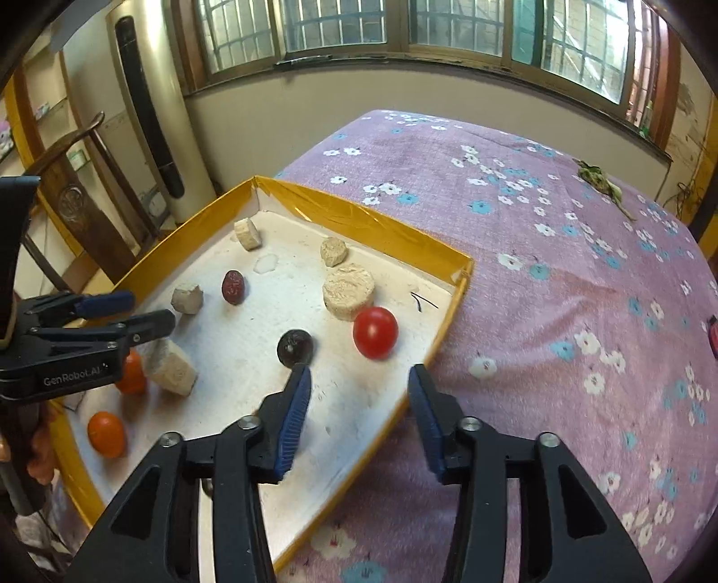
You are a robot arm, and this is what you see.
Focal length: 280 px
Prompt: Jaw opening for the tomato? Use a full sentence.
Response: To grasp the tomato, the gripper must open about 28 millimetres.

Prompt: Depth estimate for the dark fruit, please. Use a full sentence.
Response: From the viewpoint of this photo, the dark fruit is 163 millimetres away.

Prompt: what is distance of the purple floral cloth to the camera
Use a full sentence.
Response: The purple floral cloth has a depth from the camera of 214 millimetres.

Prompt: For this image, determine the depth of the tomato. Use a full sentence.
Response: The camera depth at the tomato is 159 millimetres.

